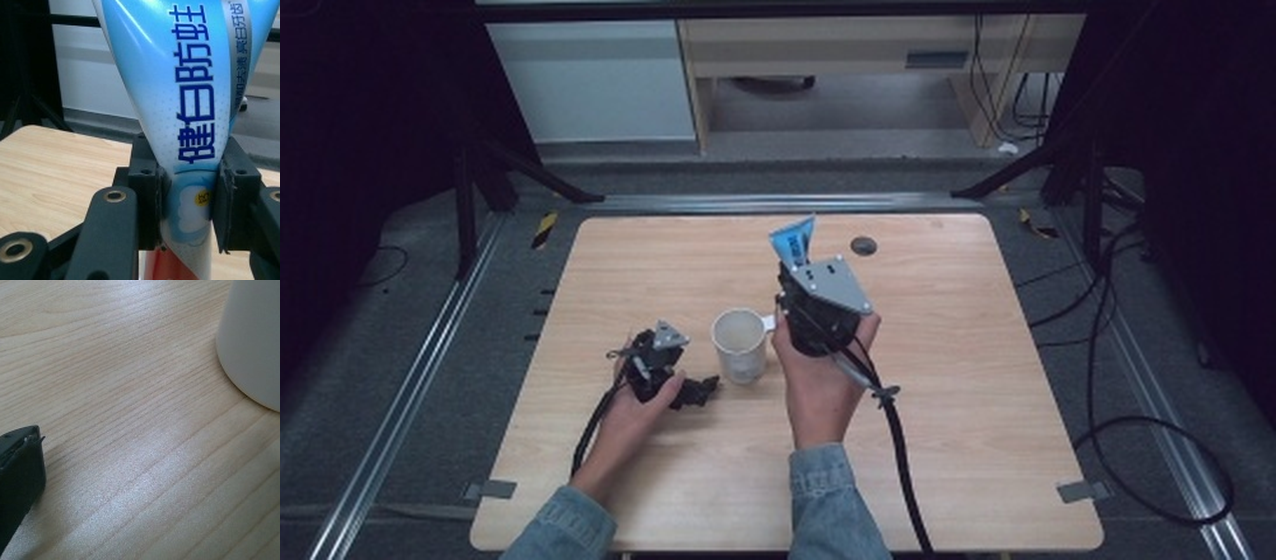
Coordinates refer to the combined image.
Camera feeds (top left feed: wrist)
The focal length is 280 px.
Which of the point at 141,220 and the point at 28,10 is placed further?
the point at 28,10

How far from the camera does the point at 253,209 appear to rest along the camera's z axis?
7.3 cm

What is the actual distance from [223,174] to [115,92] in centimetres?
163.4

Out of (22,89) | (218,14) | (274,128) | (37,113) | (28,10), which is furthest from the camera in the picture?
(274,128)

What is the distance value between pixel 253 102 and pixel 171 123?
7.280ft

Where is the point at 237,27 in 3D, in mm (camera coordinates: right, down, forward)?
(26, -30, 72)

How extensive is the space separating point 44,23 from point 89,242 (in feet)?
4.955

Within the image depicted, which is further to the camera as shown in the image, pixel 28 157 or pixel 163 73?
pixel 28 157

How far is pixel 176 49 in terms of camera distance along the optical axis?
0.071 m

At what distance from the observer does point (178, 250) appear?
9.0 centimetres

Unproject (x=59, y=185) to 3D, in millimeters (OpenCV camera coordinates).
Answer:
(-129, 72, 454)

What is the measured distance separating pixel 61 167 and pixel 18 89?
46.00 inches

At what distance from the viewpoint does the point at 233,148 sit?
8.7 centimetres

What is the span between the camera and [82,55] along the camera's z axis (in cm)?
159.2

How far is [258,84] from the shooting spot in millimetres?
1396

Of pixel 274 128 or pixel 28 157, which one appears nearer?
pixel 28 157

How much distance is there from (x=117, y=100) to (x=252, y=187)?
165.6 centimetres

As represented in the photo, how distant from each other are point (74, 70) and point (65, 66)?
57 mm

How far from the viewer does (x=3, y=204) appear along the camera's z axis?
1.381 feet

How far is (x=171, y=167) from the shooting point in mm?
81

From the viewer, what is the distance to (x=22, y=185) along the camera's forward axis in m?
0.456

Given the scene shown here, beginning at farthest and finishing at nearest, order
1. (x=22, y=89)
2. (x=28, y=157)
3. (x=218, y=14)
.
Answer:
1. (x=22, y=89)
2. (x=28, y=157)
3. (x=218, y=14)

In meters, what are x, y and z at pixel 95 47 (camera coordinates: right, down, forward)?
(-0.242, -0.514, 1.547)
